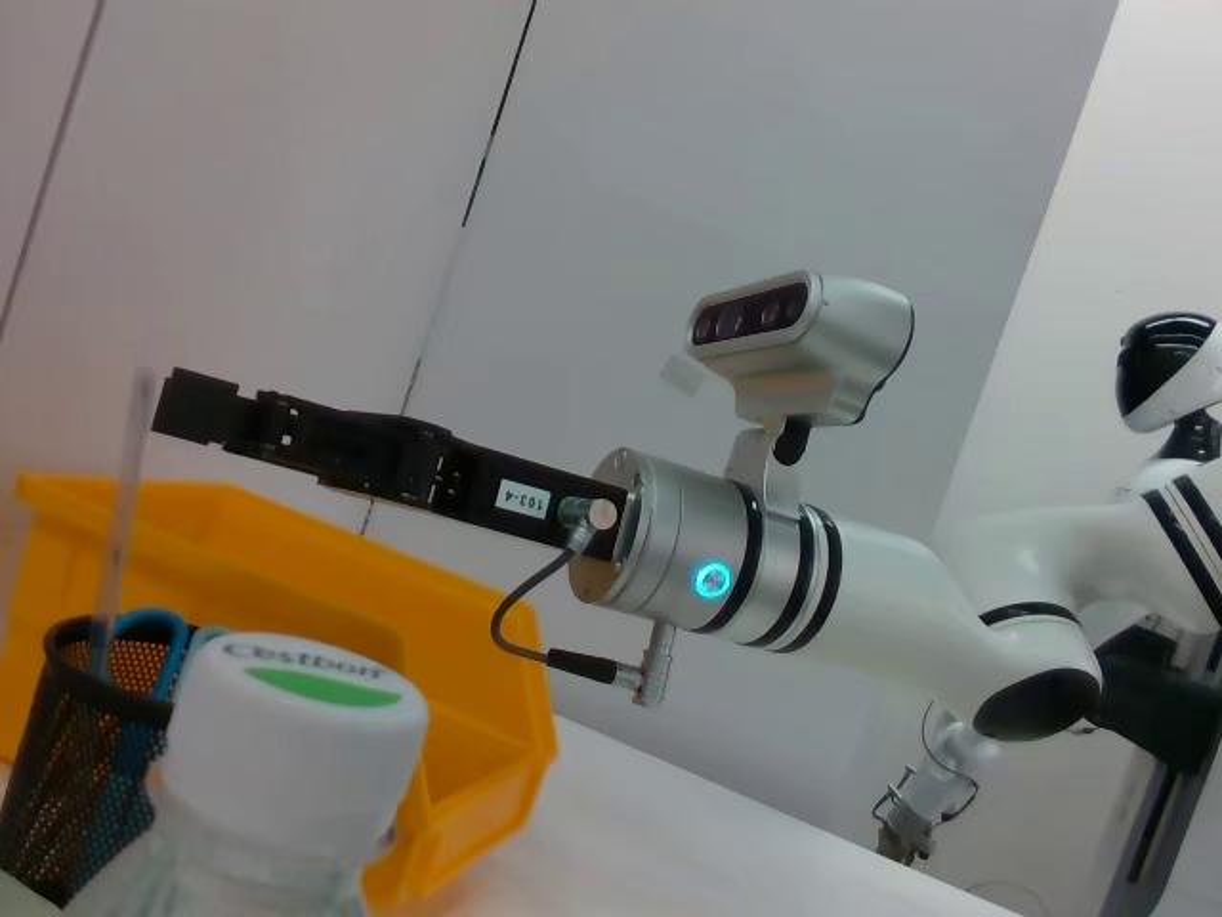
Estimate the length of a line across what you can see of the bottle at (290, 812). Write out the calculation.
True size ≈ 3.1 cm
Endpoints: (156, 766), (387, 845)
Size in the image = √((387 − 156)² + (845 − 766)²) = 244 px
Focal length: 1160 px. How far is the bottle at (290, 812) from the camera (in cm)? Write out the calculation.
Depth = focal length × true size ÷ size in the image = 1160 × 3.1 ÷ 244 = 14.7 cm
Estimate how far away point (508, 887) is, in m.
0.531
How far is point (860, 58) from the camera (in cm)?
83.0
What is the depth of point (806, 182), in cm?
83.5
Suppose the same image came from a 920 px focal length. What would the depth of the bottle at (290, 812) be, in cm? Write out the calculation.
Depth = focal length × true size ÷ size in the image = 920 × 3.1 ÷ 244 = 11.7 cm
